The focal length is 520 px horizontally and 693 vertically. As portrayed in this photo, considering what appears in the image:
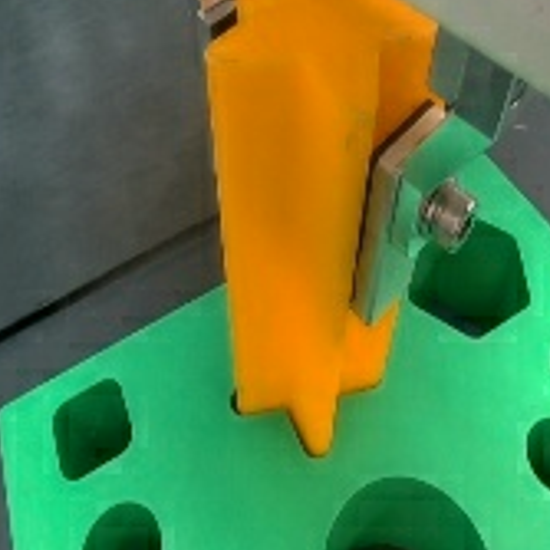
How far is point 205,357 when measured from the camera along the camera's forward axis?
19.7cm

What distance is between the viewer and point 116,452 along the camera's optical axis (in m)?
0.22

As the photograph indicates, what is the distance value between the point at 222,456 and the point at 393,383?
65 mm

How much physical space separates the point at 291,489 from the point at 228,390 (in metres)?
0.04

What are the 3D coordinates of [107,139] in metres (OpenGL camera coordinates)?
(-0.088, 0.053, -0.273)

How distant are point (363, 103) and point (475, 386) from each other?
0.10 m

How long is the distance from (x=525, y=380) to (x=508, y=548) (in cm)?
4.9

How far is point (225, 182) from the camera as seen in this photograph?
0.14 meters

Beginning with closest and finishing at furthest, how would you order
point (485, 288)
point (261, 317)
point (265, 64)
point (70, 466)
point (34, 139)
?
point (265, 64) < point (261, 317) < point (70, 466) < point (485, 288) < point (34, 139)

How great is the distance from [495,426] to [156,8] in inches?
8.82

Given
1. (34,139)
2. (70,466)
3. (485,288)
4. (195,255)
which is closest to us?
(70,466)

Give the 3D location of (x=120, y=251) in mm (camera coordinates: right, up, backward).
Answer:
(-83, 9, -278)

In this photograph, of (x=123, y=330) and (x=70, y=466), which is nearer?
(x=70, y=466)

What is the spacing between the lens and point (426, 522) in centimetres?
18.1

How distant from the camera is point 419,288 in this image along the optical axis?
25.4 centimetres

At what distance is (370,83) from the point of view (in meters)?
0.12

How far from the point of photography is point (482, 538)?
6.19 inches

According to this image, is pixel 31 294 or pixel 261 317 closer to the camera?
pixel 261 317

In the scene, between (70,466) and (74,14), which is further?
(74,14)

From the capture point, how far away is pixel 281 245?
154 millimetres

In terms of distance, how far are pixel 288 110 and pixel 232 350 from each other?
0.285 feet

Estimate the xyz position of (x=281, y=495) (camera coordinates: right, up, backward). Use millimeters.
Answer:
(2, -55, -168)

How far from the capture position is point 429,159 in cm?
11.7
